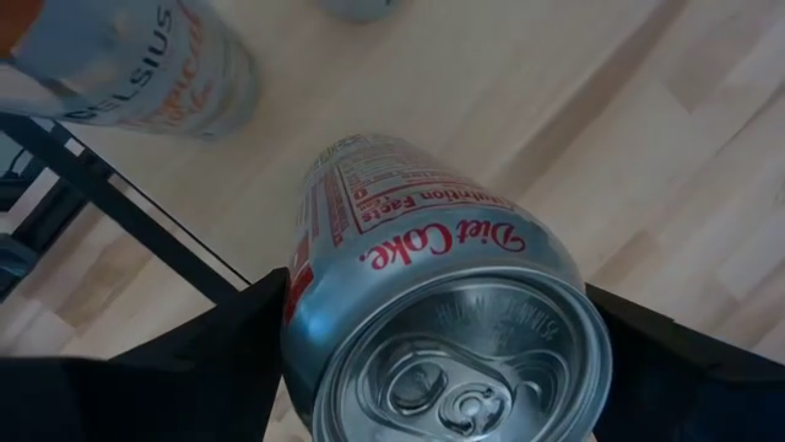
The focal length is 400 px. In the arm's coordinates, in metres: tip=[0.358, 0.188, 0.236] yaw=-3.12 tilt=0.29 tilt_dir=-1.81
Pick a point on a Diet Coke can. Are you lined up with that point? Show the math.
Diet Coke can: at (436, 301)
Where the gripper would land: (431, 294)
Offset right in the image: about -0.007 m
Offset up in the image: about 0.009 m
Image right, in the arm's axes = (cos(yaw), sin(yaw)) = (cos(-3.12), sin(-3.12)) = (-1.000, -0.022)
Image up, in the arm's axes = (-sin(yaw), cos(yaw)) = (0.022, -1.000)
Move = offset right * image right + offset up * image up = -0.007 * (-1.000, -0.022) + 0.009 * (0.022, -1.000) = (0.007, -0.009) m
Goal = tip + move = (0.358, 0.188) + (0.007, -0.009) = (0.365, 0.179) m
Distance to move = sqrt(0.007^2 + (-0.009)^2) = 0.011 m
Lined up (within 0.02 m)? 0.011 < 0.02, so yes
